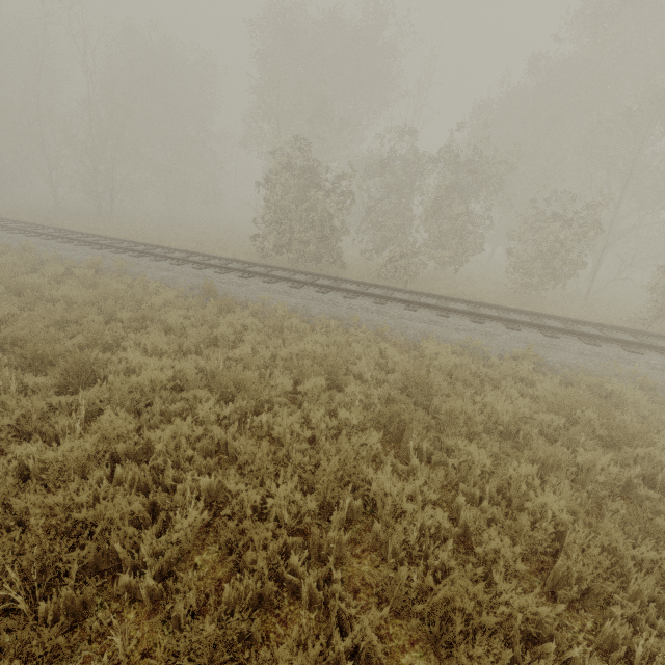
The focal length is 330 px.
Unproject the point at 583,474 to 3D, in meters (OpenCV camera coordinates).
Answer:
(3.71, 2.09, 4.91)

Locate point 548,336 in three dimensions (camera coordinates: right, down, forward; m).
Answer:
(6.06, 0.10, 9.35)

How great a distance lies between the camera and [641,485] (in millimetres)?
4688

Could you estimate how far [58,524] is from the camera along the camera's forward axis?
3.43 metres

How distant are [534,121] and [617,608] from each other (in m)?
25.2

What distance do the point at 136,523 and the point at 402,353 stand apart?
6541mm

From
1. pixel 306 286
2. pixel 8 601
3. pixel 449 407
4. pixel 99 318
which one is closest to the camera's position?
pixel 8 601

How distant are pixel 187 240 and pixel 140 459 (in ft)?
58.8

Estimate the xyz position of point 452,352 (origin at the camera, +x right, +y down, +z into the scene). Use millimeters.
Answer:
(3105, 524, 8602)

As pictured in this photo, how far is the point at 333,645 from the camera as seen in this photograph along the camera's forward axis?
8.33 ft

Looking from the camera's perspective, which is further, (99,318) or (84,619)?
(99,318)

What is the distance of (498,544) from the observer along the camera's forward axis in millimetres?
3359

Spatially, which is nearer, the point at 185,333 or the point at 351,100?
the point at 185,333

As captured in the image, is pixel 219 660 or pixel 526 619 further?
pixel 526 619

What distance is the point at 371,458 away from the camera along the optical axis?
4.77 meters

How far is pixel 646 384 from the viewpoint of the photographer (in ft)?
24.8

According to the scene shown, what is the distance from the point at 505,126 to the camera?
2153cm

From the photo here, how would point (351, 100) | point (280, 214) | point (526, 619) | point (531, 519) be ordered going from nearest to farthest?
1. point (526, 619)
2. point (531, 519)
3. point (280, 214)
4. point (351, 100)

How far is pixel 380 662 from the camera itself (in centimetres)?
277

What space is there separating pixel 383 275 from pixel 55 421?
13.3m

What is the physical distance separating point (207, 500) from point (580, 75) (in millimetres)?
27090

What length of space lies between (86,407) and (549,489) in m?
6.69
